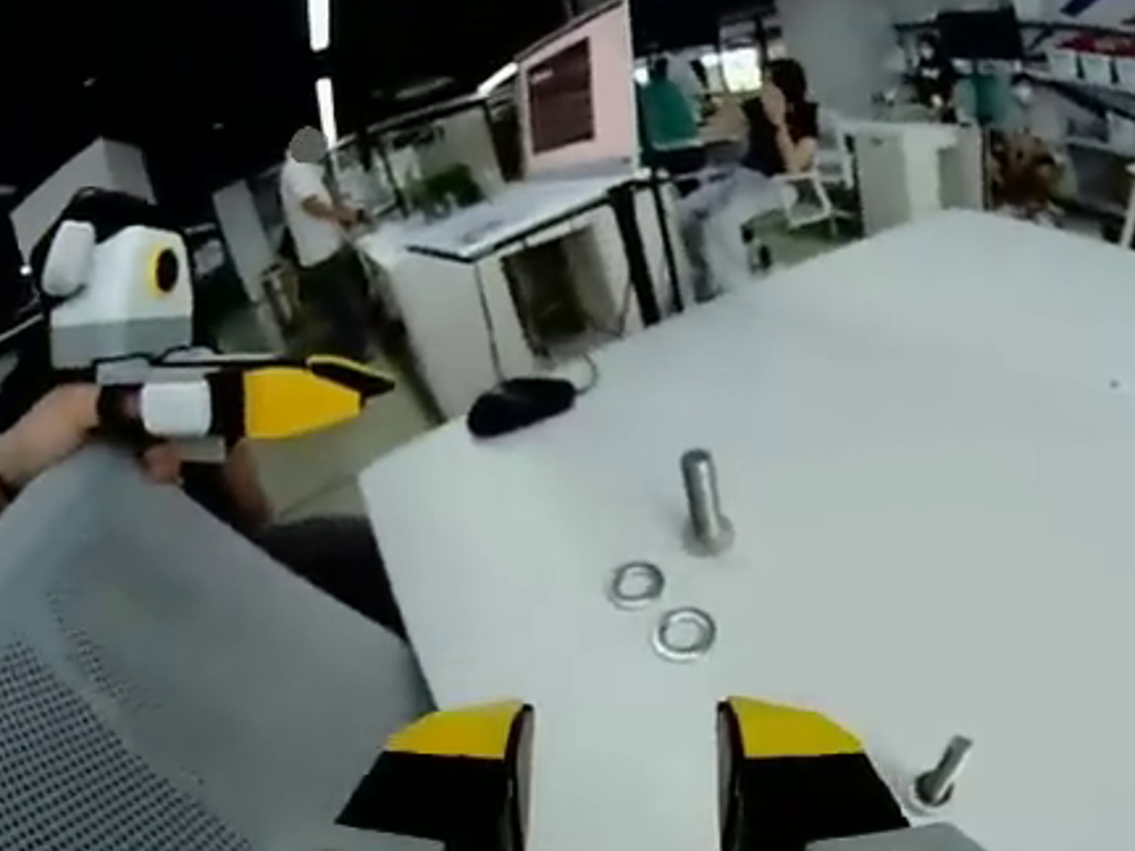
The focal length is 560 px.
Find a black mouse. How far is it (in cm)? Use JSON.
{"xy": [521, 405], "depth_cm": 53.5}
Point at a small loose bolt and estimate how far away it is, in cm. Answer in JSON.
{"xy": [941, 768], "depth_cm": 15.7}
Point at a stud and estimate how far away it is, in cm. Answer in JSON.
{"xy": [708, 497], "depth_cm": 32.4}
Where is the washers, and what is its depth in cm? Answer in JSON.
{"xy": [637, 587], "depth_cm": 33.7}
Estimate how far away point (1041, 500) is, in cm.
29.0
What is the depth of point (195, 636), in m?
0.190
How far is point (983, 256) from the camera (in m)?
0.670
